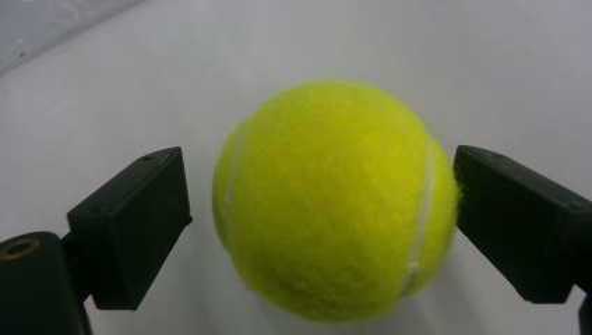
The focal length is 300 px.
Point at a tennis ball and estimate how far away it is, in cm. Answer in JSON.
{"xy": [335, 191], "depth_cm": 6.7}
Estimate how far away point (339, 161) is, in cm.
6.9
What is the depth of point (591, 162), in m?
0.123
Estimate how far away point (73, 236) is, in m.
0.062
